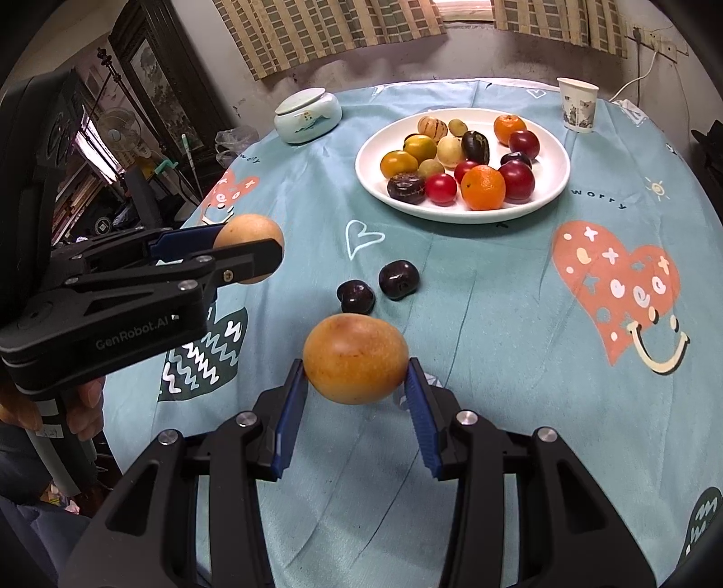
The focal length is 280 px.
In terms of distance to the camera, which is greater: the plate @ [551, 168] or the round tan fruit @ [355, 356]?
The plate
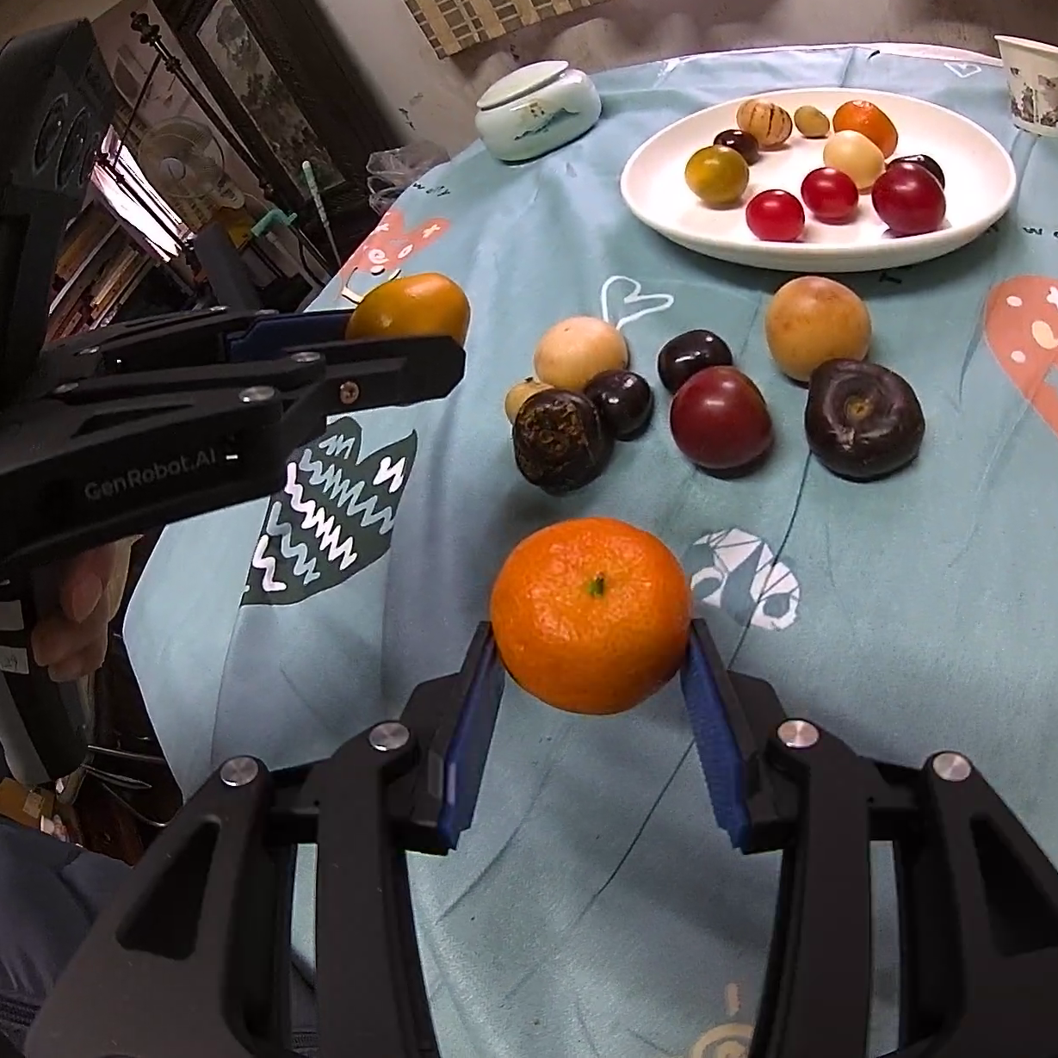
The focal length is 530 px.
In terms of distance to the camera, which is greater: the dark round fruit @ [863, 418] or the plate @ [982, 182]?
The plate
